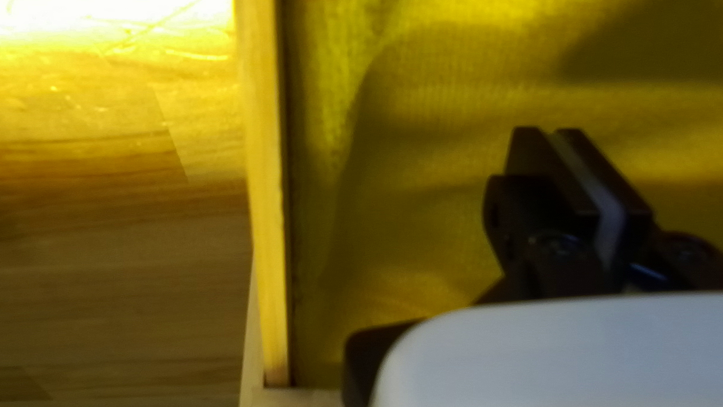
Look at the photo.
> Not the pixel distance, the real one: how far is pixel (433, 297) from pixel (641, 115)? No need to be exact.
9 cm
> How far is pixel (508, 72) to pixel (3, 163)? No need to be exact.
18 cm
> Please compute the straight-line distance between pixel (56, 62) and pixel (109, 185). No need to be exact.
6 cm
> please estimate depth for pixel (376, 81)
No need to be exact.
16 cm
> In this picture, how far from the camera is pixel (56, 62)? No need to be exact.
18 cm
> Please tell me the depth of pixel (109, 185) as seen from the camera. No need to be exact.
22 cm
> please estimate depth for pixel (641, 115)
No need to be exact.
17 cm
